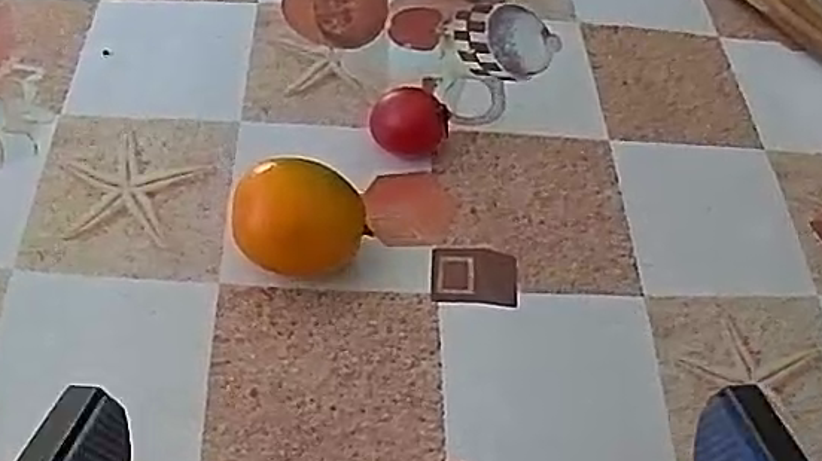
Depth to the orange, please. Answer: It's about 0.245 m away.
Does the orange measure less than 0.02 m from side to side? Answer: no
